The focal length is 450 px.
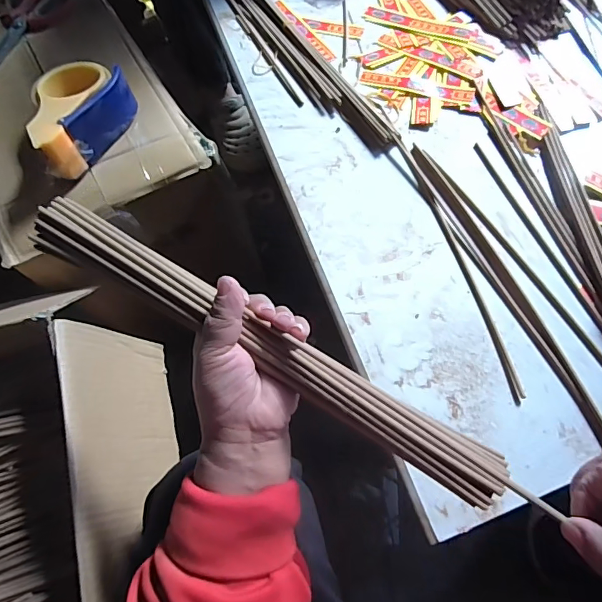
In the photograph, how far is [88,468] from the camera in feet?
1.387

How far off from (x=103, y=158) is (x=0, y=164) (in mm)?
134

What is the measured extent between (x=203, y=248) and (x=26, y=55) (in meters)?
0.363

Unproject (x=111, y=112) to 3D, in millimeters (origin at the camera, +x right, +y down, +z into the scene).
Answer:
(-222, -227, 542)

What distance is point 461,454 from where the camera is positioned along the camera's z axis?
0.289m

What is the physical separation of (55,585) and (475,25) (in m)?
0.759

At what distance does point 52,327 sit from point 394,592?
0.630 m

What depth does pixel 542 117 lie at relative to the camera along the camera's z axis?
0.485 m

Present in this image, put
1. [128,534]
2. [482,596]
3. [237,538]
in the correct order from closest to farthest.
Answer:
[237,538], [128,534], [482,596]

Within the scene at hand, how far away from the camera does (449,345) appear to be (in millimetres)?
409

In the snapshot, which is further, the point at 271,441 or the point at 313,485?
the point at 313,485

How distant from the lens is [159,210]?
59.2cm

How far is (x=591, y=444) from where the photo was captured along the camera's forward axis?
0.362m

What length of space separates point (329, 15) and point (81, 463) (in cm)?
60.6

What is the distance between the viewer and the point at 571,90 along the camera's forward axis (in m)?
0.500

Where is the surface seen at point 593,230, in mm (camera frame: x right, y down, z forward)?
(294, -71, 423)

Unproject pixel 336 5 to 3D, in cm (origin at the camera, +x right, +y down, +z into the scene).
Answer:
(5.2, -40.8, 59.6)

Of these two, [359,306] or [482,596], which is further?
[482,596]

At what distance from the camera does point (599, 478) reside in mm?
227

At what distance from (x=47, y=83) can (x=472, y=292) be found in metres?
0.552

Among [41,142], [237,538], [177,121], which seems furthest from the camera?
[177,121]

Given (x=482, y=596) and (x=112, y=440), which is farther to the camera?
(x=482, y=596)

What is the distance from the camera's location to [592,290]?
0.410 m
